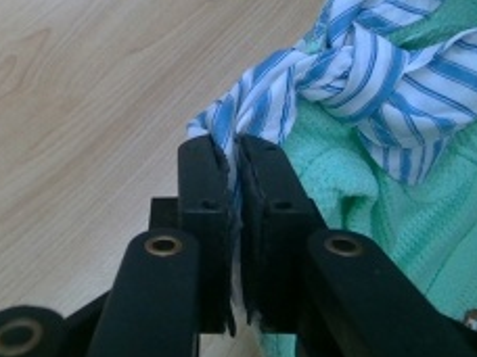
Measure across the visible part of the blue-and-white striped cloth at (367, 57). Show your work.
True span ~ 4.3 cm
Edge pixels: (321, 15), (451, 132)
Span in pixels = sqrt((451 - 321)**2 + (132 - 15)**2) = 175 px
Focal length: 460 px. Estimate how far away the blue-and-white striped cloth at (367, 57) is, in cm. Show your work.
Distance = focal length * true span / span in pixels = 460 * 4.3 / 175 = 11.3 cm
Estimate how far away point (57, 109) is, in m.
0.237
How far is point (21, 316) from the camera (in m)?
0.061
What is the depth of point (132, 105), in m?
0.237
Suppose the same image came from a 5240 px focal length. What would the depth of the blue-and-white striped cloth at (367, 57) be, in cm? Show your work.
Distance = focal length * true span / span in pixels = 5240 * 4.3 / 175 = 128.8 cm
